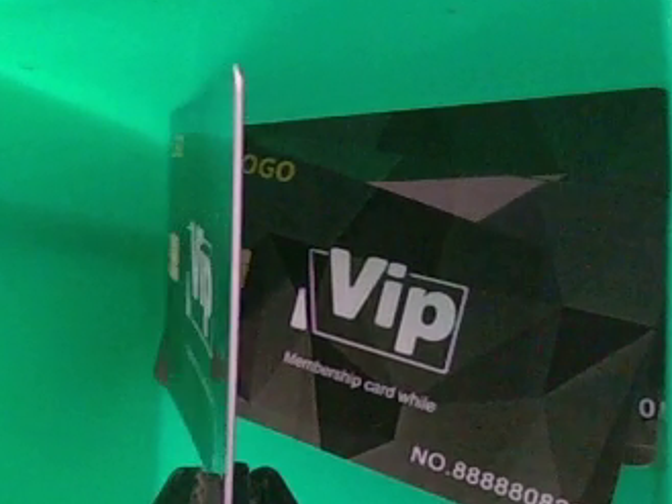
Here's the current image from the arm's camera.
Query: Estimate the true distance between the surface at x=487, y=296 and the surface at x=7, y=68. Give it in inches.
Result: Approximately 3.5 in
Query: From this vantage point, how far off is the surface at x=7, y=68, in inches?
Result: Approximately 5.0 in
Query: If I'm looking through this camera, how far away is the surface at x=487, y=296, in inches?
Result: Approximately 5.3 in
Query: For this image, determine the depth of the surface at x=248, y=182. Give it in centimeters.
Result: Approximately 15.6 cm
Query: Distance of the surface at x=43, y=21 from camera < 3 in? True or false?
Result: False
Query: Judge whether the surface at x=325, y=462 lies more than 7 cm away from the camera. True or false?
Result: True
